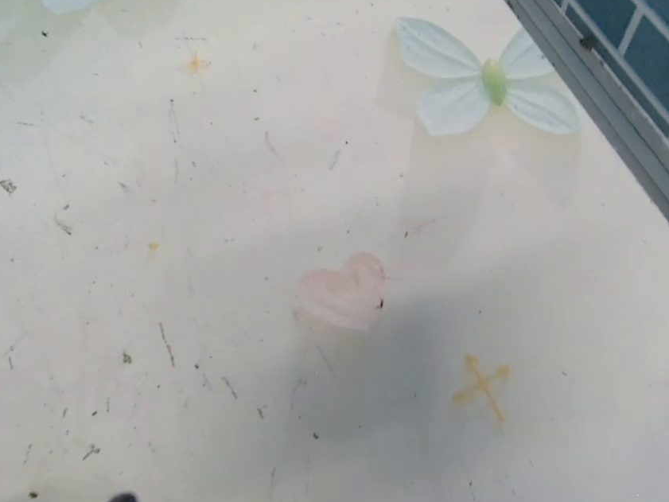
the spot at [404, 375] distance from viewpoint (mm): 218
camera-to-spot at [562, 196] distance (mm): 250
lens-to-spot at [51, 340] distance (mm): 232
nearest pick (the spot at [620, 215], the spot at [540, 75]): spot at [620, 215]
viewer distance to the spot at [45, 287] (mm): 243
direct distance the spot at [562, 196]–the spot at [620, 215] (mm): 28
